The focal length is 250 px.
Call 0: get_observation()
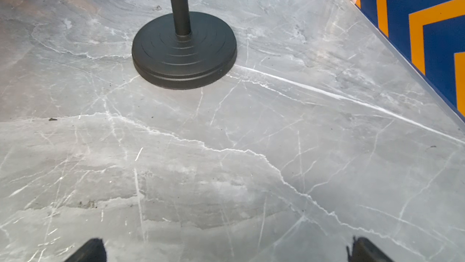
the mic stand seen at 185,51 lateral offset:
0.04 m to the left
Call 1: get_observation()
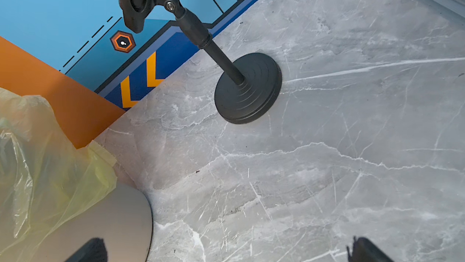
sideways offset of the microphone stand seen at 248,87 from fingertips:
0.03 m to the right
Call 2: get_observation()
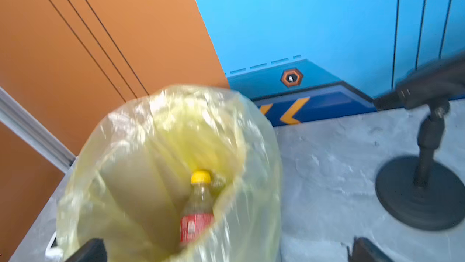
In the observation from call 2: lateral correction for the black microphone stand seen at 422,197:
0.29 m to the right
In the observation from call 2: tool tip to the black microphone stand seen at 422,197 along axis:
0.21 m
